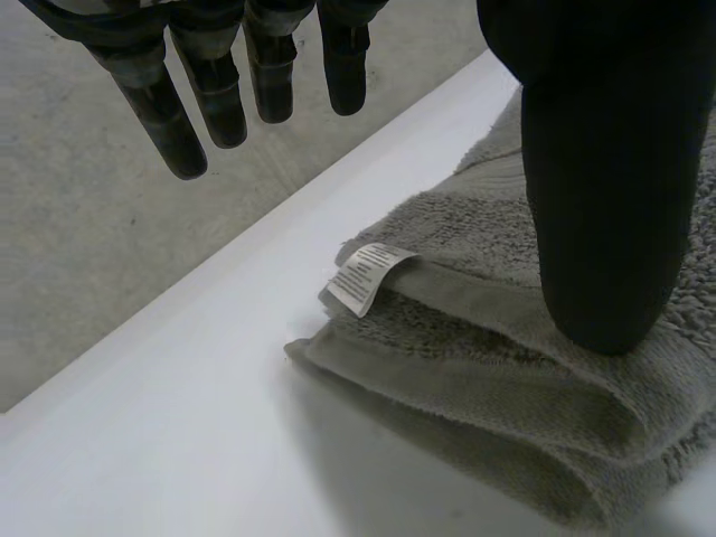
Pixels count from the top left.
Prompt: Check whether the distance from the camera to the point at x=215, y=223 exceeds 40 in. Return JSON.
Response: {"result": false}

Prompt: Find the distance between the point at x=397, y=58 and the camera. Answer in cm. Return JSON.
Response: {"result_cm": 70}

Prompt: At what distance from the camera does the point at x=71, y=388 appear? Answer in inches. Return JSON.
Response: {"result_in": 19}

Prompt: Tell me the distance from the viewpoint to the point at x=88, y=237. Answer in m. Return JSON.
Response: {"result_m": 0.57}

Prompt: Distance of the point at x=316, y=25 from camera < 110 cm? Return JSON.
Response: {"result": true}

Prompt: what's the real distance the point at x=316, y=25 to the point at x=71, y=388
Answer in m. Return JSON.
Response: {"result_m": 0.57}

